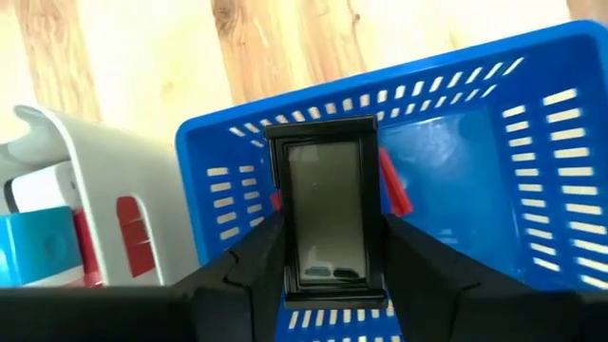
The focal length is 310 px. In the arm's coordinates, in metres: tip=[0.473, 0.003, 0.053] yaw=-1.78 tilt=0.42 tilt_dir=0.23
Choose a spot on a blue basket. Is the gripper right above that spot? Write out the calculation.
Blue basket: pixel (490, 109)
Going straight down, the gripper lands at: (334, 225)
Error right in the picture ≈ 0.072 m
Error up in the picture ≈ 0.050 m
Picture right, in the arm's axes = (cos(yaw), sin(yaw)) = (cos(-1.78), sin(-1.78)) = (-0.208, -0.978)
Picture up, in the arm's axes = (-sin(yaw), cos(yaw)) = (0.978, -0.208)
Move = error right · picture right + error up · picture up = 0.072 · (-0.208, -0.978) + 0.050 · (0.978, -0.208) = (0.034, -0.081) m
New position = tip + move = (0.473, 0.003) + (0.034, -0.081) = (0.507, -0.078) m
Distance to move = √(0.034² + (-0.081)²) = 0.088 m
Lined up (within 0.02 m)? 0.088 ≥ 0.02, so no
